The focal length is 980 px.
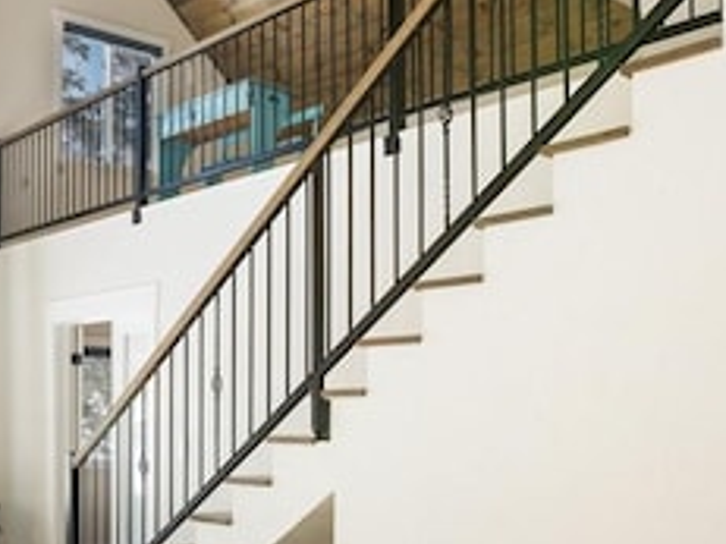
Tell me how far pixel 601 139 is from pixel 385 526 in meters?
1.48

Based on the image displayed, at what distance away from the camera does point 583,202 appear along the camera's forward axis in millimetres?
3111

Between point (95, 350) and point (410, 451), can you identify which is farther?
point (95, 350)

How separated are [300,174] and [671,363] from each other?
167cm

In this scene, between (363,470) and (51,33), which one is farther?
(51,33)

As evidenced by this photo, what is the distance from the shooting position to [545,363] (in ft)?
10.3

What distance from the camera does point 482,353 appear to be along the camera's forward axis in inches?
130

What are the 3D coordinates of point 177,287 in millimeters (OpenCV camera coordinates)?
(-1163, 100, 6020)

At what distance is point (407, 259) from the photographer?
15.2 ft

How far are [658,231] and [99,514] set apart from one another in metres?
6.01

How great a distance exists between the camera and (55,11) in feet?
28.3

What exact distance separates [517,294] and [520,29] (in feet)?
15.2

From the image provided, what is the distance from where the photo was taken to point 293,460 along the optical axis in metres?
3.84

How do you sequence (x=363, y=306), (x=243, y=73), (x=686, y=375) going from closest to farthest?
(x=686, y=375), (x=363, y=306), (x=243, y=73)

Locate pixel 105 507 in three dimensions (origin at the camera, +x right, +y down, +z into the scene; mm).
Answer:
(-2120, 1937, 7736)

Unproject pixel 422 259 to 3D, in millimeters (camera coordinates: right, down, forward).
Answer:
(192, -36, 3583)

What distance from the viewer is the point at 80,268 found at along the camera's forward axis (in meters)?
6.87

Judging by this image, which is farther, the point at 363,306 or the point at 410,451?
the point at 363,306

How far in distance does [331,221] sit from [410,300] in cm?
72

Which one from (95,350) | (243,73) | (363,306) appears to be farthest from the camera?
(243,73)

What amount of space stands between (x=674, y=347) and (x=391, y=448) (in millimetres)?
1064

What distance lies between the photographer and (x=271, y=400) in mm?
4765

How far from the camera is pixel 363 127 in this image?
5.19 metres
